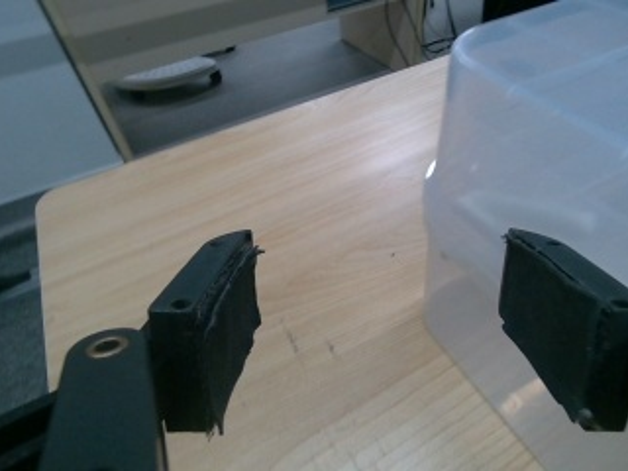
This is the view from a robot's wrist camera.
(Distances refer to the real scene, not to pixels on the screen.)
As the crow flies, point column 389, row 85 to point column 354, row 52 is 163.2cm.
Point column 214, row 277 sits 8.0cm from the camera.
Relative to the camera, point column 428, row 452 sits at a depth of 22.8cm.
Point column 428, row 452 and point column 534, row 318 are 17.5cm apart.
The direct distance between point column 214, row 277 and point column 99, row 53 works out to 139.4cm.
From where the picture was taken, point column 99, row 53 is about 123.0cm away.
